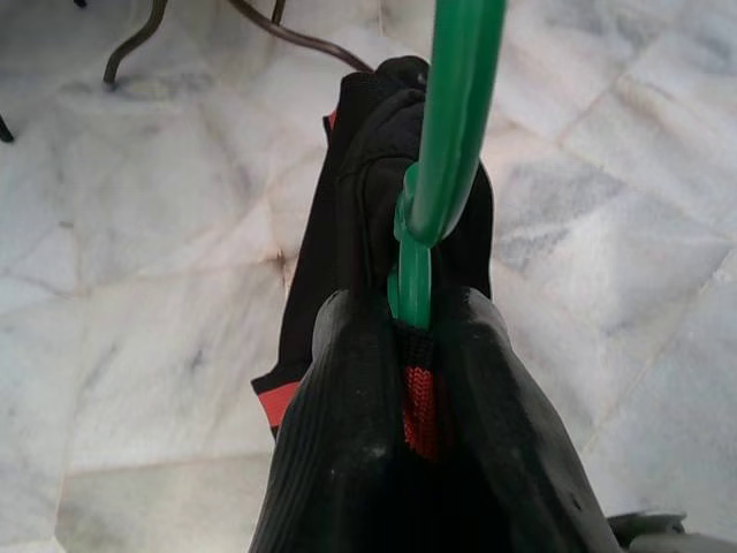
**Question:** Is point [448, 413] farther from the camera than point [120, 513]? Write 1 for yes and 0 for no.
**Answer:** 0

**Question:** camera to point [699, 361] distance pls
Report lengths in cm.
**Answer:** 62.4

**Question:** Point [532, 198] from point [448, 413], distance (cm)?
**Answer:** 73.3

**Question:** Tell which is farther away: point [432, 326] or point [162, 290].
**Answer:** point [162, 290]

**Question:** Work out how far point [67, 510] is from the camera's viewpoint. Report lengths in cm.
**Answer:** 67.6

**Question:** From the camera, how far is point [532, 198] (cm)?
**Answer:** 73.8

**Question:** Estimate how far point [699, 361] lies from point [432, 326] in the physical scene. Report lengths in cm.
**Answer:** 70.6

